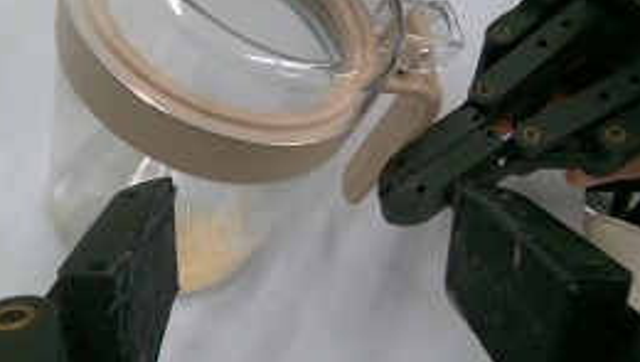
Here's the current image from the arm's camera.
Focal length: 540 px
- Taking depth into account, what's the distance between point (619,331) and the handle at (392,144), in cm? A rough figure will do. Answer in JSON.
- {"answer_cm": 11}
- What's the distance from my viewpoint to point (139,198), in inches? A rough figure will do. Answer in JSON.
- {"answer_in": 4}
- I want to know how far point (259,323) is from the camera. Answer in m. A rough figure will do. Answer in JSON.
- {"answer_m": 0.19}
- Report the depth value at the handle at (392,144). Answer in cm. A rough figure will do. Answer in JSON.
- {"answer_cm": 18}
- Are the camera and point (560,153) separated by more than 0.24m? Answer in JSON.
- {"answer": false}
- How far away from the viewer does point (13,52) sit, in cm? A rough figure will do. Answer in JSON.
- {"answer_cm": 20}
